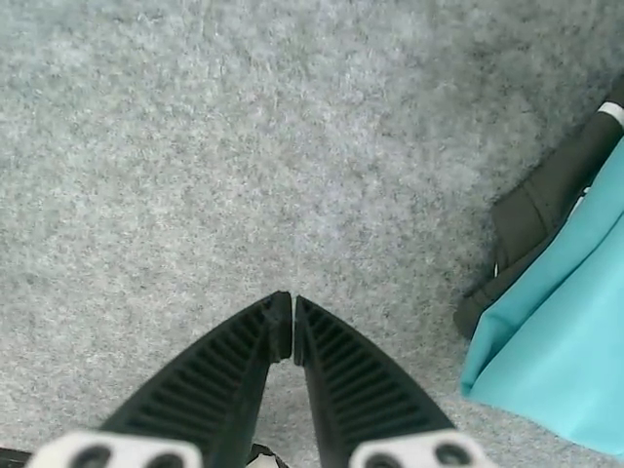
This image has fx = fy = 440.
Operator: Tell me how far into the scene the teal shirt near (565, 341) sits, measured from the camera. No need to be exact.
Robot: 19 centimeters.
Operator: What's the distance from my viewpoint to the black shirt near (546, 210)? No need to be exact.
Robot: 19 centimeters.
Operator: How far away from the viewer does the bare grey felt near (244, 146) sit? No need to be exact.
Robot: 20 centimeters.
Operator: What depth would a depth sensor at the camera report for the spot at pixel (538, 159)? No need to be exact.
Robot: 20 centimeters.
